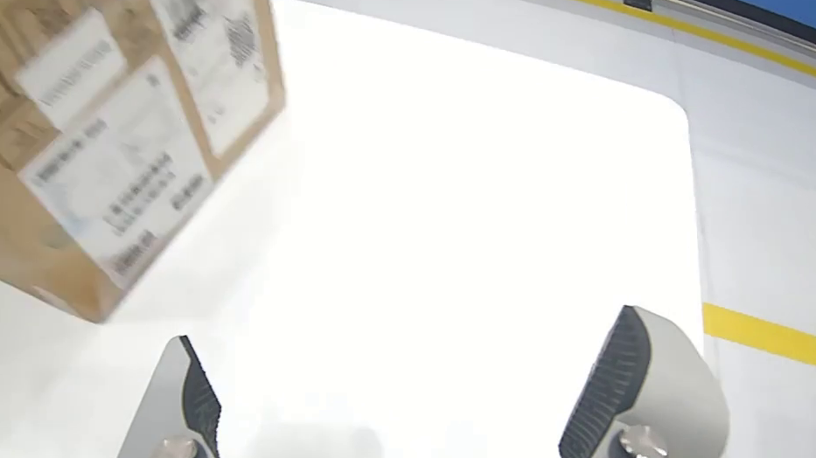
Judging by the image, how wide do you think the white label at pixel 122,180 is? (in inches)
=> 3.6 inches.
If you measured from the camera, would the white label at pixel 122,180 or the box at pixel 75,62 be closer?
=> The box.
